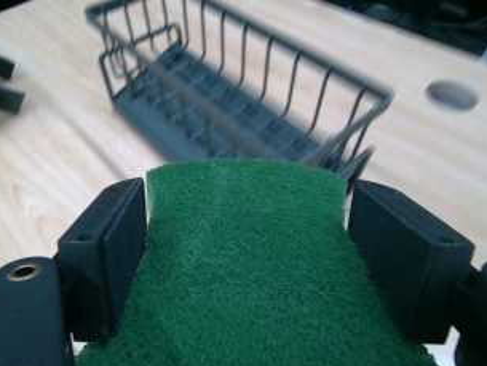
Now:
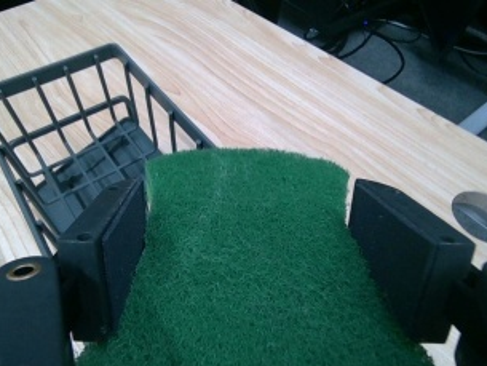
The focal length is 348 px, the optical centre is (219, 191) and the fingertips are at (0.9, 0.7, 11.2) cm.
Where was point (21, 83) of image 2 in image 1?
[115, 3]
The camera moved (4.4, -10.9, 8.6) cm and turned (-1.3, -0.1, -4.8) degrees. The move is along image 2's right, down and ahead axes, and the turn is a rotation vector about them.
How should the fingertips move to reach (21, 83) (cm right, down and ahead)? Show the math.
Same point in image 1: (115, 3)
Lens distortion: small
Without the rotation = (115, 3) rotated by (1.3, 0.1, 4.8) degrees = (131, -15)
Parallax in x = 131 − 21 = 110 px
Pixels from centre = 131 − 219 = -88 px
Depth = (focal length × move right − pixels from centre × move ahead) / parallax = (348 × 4.4 − (-88) × 8.6) / 110 = (1531.2 − (-756.8)) / 110 = 2288 / 110 = 20.8 cm
Right of the camera ≈ -12.0 cm
Down from the camera ≈ -6.5 cm
From the fingertips = (right, down, depth) − fingertips = (-12.0, -6.5, 20.8) − (0.9, 0.7, 11.2) = (-12.9, -7.2, 9.6) cm
Between the fingers? no
